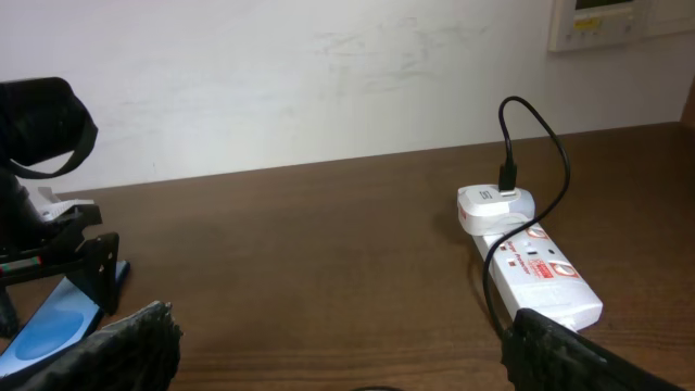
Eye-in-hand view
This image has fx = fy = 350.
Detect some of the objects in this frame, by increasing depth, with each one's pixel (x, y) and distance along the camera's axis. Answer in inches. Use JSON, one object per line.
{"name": "white wall-mounted controller", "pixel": [529, 270], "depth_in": 11.8}
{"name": "white power strip", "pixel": [529, 270], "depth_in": 11.8}
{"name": "white wall-mounted controller", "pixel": [576, 24], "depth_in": 19.9}

